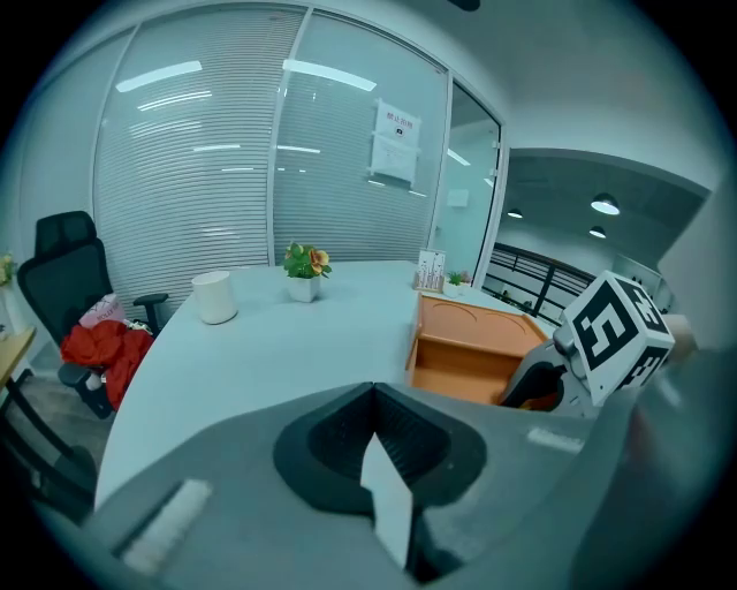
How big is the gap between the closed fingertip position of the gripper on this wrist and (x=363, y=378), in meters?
0.135

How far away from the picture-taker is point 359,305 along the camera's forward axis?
0.434m

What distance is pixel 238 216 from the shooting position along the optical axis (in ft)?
2.183

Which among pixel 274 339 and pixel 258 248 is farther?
pixel 258 248

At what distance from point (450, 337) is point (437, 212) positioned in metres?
1.227

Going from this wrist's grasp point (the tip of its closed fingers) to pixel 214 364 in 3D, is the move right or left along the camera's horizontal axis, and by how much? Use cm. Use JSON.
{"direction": "left", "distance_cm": 24.5}

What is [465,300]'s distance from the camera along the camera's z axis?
54.9 cm

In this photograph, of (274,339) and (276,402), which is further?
(274,339)

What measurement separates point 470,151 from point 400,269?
4.791 ft

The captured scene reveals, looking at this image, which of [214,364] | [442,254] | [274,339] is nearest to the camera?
[214,364]

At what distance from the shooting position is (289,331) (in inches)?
12.14

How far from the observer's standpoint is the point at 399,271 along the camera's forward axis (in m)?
0.772

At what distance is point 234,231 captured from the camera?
0.683m

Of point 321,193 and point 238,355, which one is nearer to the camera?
point 238,355

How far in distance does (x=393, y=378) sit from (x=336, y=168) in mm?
989

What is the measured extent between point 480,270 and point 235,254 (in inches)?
87.33

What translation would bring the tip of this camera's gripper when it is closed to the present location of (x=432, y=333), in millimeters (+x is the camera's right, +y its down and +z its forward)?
(77, -4, 122)

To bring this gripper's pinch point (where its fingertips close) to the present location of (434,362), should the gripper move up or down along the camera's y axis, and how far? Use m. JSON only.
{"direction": "down", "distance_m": 0.045}

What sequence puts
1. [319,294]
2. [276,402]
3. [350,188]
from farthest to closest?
[350,188] → [319,294] → [276,402]

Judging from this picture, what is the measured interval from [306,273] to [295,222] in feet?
1.965

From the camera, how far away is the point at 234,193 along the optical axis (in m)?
0.611

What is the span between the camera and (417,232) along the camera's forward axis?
1193 mm

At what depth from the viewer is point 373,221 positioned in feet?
3.321

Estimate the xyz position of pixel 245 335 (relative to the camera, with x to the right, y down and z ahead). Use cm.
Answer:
(-22.9, 6.9, 27.4)

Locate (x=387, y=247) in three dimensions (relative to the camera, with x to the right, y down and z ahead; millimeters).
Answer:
(107, -342, 1135)

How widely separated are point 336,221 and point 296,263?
2.145ft

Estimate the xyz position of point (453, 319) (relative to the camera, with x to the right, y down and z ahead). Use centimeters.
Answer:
(13.7, 3.6, 27.5)
